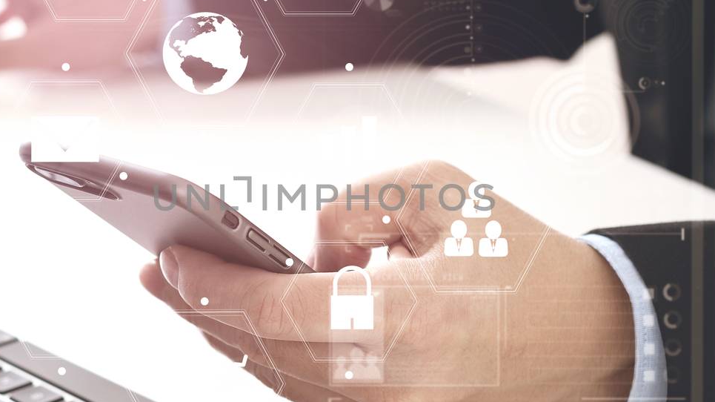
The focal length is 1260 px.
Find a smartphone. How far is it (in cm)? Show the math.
Pixel: (165, 211)
Opposite edges: (21, 154), (310, 268)
Apparent size = √((310 - 21)² + (268 - 154)²) = 311 px
Actual size ≈ 9.1 cm
Depth = focal length · actual size / apparent size = 1260 · 9.1 / 311 = 36.9 cm
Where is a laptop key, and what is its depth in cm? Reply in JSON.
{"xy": [84, 385], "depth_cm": 39.3}
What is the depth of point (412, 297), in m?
0.376
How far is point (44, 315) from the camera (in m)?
0.397
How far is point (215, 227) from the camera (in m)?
0.366
